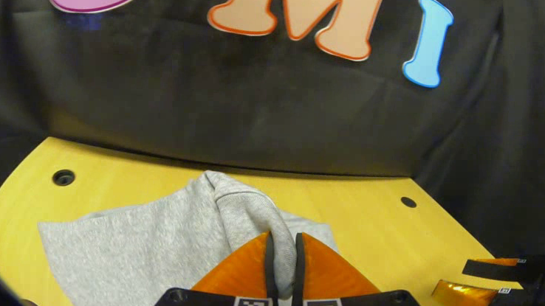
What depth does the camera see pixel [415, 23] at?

Close to 14.9 in.

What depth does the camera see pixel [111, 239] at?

Close to 9.4 in.

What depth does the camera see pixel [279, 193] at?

Close to 18.5 in.

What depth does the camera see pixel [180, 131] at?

Close to 16.5 in.

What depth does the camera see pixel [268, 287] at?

Close to 3.3 in.

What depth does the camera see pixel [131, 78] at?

Close to 13.2 in.

